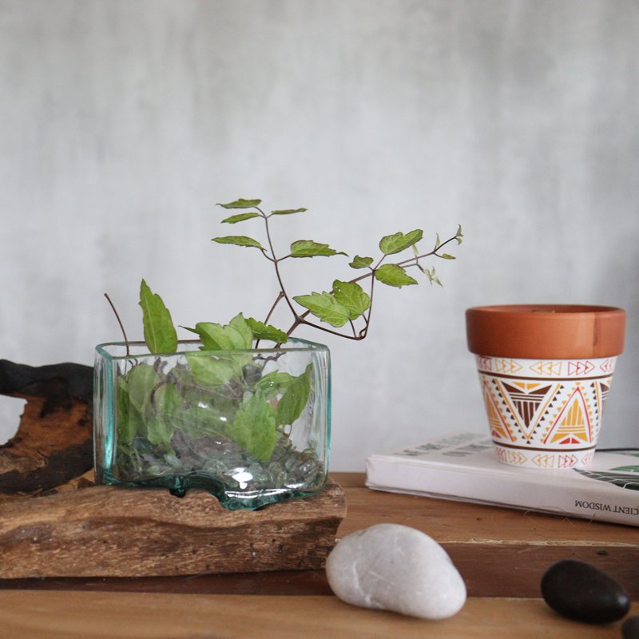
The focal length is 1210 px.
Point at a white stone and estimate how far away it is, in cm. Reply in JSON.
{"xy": [396, 572], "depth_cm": 63.3}
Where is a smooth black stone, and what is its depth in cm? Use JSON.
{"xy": [584, 593], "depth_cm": 63.0}
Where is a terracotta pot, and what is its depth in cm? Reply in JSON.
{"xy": [545, 378], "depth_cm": 84.6}
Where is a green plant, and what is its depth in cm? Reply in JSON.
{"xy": [244, 379], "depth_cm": 68.8}
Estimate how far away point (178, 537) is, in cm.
68.6
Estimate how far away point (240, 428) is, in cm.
67.7
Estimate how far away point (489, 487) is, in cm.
84.7
